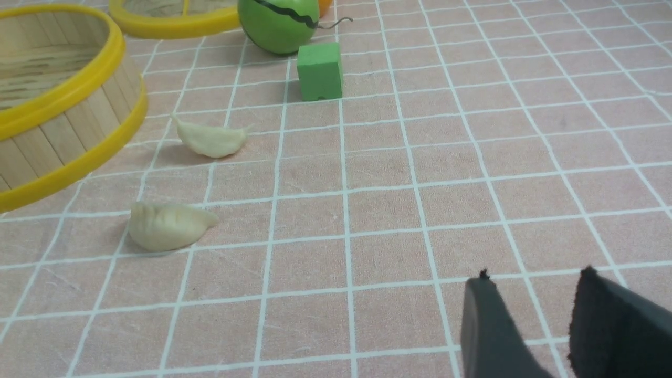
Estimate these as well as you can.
Query: Can you estimate how far the pink tablecloth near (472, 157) is from the steamer near (52, 137)?
Result: 11.6 in
Query: Before I do anything, I need to know how wide the green cube is.
Result: 1.4 in
